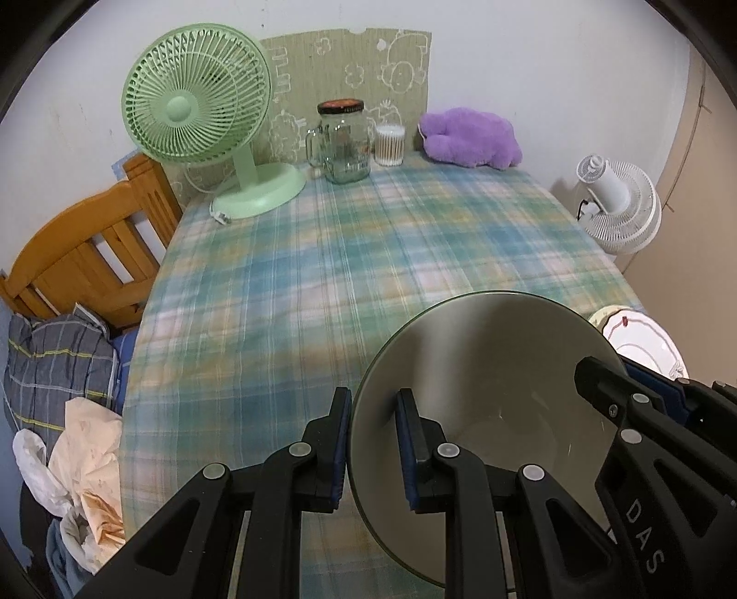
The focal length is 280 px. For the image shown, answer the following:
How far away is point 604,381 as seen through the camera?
0.083 meters

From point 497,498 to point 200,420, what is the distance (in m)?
0.248

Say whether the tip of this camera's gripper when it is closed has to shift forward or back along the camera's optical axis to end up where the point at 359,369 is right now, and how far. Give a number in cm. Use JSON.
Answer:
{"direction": "forward", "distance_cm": 11.4}

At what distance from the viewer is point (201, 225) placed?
0.385m

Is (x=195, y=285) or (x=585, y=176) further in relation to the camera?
(x=585, y=176)

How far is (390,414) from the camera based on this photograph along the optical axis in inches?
4.35

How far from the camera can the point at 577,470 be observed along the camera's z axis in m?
0.098

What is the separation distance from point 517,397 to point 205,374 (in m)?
0.264

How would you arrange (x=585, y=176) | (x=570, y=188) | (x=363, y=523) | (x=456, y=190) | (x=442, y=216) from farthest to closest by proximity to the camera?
(x=570, y=188) → (x=585, y=176) → (x=456, y=190) → (x=442, y=216) → (x=363, y=523)

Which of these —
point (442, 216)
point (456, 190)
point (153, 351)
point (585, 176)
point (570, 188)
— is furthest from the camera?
point (570, 188)

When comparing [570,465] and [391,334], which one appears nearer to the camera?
[570,465]

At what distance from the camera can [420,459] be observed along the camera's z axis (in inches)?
2.89

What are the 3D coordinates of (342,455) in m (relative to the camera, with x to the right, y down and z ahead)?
(-0.009, 0.041, 0.080)

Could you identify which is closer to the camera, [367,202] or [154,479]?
[154,479]

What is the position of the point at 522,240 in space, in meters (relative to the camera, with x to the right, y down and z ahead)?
(0.213, -0.115, 0.347)

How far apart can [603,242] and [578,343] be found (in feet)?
2.274

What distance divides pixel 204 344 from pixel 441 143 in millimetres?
504

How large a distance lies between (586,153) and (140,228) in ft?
3.999

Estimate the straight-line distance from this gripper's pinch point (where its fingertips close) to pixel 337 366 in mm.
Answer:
120

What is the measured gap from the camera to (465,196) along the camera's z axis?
1.338 ft

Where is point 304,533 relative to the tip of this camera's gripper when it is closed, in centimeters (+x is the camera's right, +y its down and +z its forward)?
(-5.0, 12.5, 3.5)

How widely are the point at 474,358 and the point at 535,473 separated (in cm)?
7.5

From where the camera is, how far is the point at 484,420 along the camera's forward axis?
0.138 m

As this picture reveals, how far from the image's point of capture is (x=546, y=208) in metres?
0.403

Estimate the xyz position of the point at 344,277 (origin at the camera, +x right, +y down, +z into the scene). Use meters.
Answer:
(-0.030, -0.049, 0.307)

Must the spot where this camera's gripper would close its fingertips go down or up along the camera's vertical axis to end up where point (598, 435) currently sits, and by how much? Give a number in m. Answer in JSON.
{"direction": "down", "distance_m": 0.019}

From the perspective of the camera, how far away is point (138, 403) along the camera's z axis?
217 millimetres
